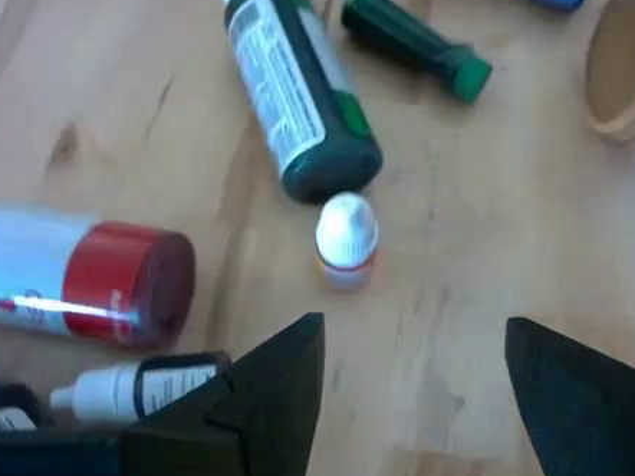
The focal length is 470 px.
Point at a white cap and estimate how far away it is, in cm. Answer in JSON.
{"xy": [345, 242], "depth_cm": 12.3}
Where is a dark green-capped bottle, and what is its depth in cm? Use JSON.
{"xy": [299, 97], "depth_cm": 14.3}
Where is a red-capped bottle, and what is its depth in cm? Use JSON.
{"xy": [55, 271], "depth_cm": 11.9}
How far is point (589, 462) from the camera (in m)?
0.073
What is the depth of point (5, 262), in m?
0.119
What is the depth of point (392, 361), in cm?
15.1
